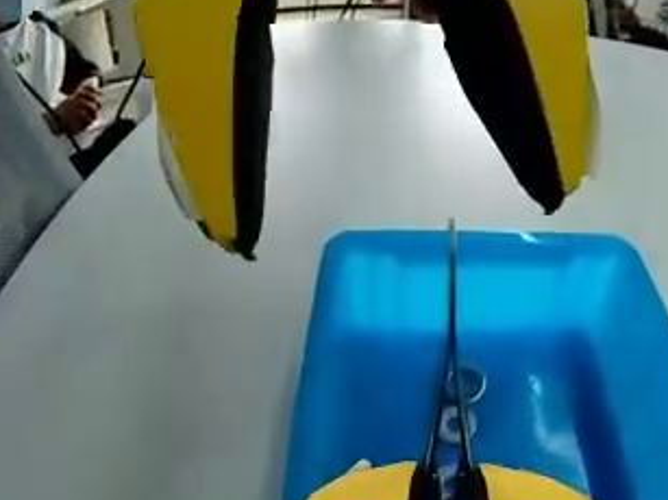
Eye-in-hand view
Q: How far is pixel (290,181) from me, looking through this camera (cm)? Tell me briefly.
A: Depth: 30.8cm.
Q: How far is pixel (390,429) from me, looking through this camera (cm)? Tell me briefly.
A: Depth: 16.3cm.
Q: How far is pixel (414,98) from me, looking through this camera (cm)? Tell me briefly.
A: Depth: 40.5cm.
